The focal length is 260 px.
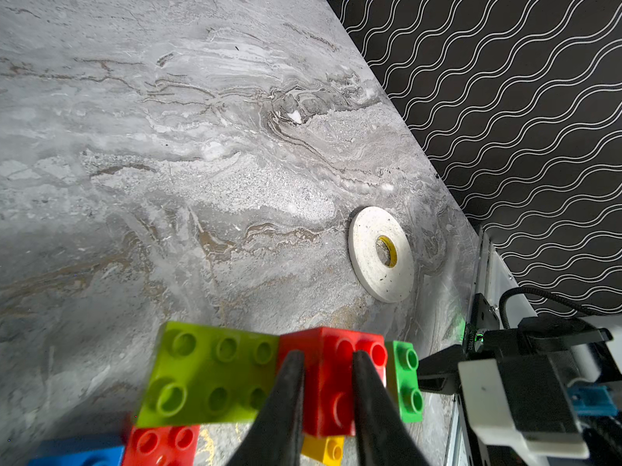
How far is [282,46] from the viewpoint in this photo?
14.39 inches

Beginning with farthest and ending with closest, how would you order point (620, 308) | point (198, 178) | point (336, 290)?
point (620, 308), point (336, 290), point (198, 178)

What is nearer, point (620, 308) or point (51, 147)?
point (51, 147)

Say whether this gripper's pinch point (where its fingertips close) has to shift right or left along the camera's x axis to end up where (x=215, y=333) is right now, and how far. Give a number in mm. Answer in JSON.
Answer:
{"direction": "left", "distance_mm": 43}

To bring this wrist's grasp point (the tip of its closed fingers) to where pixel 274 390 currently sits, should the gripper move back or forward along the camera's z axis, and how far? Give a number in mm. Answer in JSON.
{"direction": "back", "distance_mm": 20}

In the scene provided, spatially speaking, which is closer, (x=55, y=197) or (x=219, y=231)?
(x=55, y=197)

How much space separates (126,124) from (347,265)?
9.37 inches

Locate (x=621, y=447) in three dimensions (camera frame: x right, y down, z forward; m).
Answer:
(0.197, 0.127, 0.157)

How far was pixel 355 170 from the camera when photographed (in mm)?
373

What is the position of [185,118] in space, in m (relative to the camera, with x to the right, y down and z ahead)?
(-0.114, -0.099, 0.245)

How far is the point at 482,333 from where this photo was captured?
1.346ft

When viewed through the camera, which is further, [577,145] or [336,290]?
[577,145]

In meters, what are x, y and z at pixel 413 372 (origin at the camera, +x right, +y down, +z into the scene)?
(0.053, 0.066, 0.132)

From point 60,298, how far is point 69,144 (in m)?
0.10

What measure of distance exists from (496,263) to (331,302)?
504 mm

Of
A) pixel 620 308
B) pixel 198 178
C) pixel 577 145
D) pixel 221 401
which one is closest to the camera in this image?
pixel 221 401

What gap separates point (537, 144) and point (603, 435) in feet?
1.56

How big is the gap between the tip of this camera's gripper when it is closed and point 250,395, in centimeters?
3.2

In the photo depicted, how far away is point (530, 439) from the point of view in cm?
11.7

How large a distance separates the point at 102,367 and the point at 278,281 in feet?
0.42

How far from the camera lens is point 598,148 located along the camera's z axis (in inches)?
16.27

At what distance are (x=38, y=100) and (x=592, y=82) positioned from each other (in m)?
0.69

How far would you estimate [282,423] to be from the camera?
66 millimetres

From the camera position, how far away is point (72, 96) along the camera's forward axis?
0.20m

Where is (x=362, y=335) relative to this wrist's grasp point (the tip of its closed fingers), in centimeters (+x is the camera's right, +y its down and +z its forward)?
(1.4, -0.8, 0.8)

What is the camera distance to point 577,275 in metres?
0.53

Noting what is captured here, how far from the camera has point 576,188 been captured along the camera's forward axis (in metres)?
0.46
